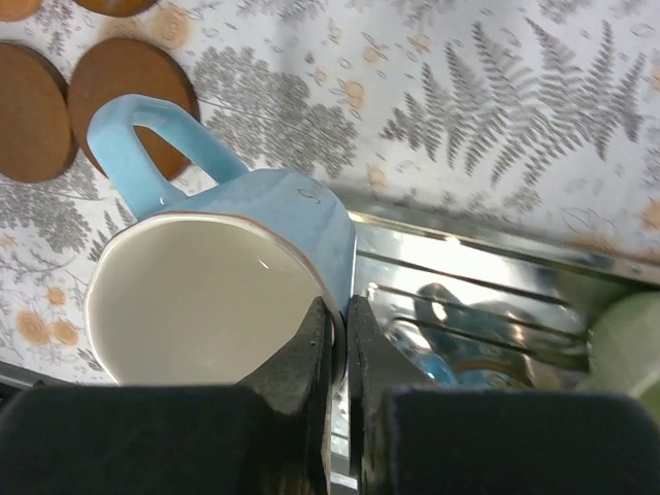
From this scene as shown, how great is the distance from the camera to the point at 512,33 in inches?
10.40

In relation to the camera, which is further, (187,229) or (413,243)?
(413,243)

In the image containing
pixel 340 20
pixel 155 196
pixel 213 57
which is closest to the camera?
pixel 155 196

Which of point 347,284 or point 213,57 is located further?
point 213,57

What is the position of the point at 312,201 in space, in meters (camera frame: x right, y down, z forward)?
(-0.006, -0.017, 0.166)

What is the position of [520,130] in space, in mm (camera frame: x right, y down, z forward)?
(121, -74, 279)

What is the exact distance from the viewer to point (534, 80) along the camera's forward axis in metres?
0.268

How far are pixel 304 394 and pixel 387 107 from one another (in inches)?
10.15

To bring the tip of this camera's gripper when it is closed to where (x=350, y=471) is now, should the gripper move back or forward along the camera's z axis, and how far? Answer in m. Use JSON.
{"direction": "back", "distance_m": 0.093}

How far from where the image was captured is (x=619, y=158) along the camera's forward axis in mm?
268

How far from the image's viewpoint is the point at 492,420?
3.1 cm

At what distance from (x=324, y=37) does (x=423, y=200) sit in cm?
12.7

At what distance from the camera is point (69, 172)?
38.3 cm

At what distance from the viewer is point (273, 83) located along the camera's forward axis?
1.026 feet

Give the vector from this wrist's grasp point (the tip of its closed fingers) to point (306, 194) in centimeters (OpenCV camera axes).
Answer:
(-1.3, -4.0, 2.1)

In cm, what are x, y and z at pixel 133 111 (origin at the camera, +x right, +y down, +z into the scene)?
(-6.0, -4.2, 13.9)

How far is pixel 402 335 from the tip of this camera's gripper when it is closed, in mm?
209

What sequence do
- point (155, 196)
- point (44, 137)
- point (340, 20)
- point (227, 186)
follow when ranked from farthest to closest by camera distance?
point (44, 137)
point (340, 20)
point (227, 186)
point (155, 196)

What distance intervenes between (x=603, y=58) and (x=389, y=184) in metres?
0.148

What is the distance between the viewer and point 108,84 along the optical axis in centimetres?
33.5

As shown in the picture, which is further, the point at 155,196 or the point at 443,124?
the point at 443,124

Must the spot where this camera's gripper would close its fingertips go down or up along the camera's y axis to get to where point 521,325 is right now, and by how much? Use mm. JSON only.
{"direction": "down", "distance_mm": 36}

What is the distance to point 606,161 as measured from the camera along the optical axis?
0.888 ft

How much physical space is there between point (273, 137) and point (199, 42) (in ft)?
0.275

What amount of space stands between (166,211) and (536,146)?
0.787 ft

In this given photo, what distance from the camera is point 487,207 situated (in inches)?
11.78
